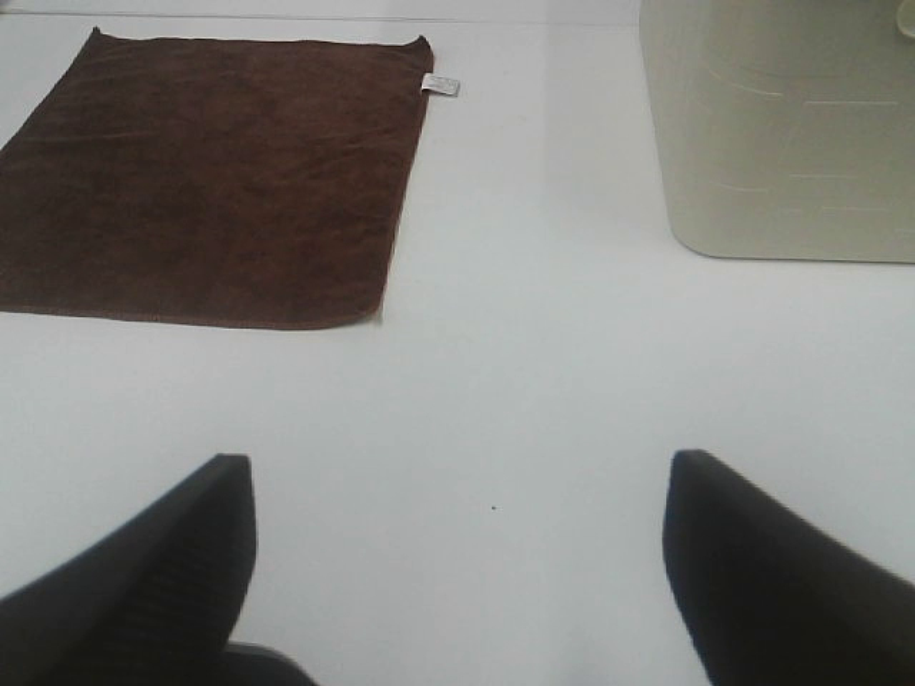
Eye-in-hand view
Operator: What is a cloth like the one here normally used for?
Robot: It is normally used for wiping or drying things.
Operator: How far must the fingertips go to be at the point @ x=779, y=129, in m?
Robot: ~0.34 metres.
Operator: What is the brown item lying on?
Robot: a white surface
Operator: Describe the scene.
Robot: A dark brown cloth with a small white tag lies flat on a white surface at the upper left. A beige or greyish-green object with rounded corners is partly in view at the upper right. Dark, blurry gripper fingers reach in from the bottom corners, and the middle of the surface is almost empty.
